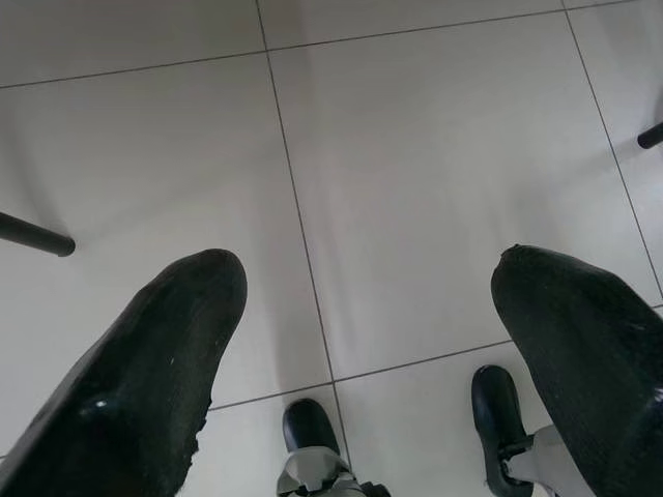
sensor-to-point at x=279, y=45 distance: 0.77 m
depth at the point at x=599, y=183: 0.77 m
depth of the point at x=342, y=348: 0.65 m
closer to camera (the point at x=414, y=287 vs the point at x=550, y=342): The point at x=550, y=342
